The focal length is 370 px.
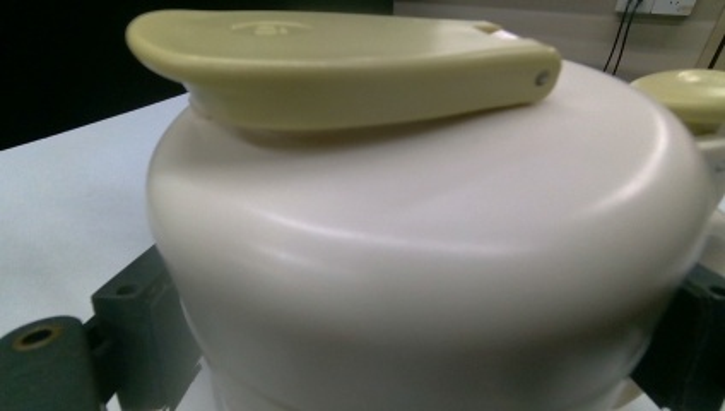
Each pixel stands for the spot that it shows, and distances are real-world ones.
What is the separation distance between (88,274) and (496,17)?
135.6 centimetres

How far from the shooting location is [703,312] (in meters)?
0.062

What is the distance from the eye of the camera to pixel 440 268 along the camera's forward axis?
45 millimetres

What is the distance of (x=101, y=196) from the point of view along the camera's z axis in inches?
10.01

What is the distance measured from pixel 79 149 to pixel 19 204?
0.266 ft

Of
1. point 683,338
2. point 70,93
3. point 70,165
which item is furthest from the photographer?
point 70,93

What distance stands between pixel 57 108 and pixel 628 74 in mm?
1443

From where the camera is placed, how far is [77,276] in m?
0.192

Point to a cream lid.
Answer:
[373, 89]

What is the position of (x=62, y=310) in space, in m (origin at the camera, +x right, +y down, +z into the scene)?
(-0.142, 0.050, 0.175)

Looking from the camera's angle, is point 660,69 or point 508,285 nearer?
point 508,285

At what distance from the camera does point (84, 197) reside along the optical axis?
254 mm

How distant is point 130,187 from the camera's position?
0.859ft

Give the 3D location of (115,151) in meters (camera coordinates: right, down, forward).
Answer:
(-0.208, -0.045, 0.311)

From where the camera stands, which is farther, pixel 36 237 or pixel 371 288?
pixel 36 237

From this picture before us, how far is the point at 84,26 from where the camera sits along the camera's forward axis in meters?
0.673

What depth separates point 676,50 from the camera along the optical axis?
3.367ft

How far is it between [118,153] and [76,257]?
13.2 cm
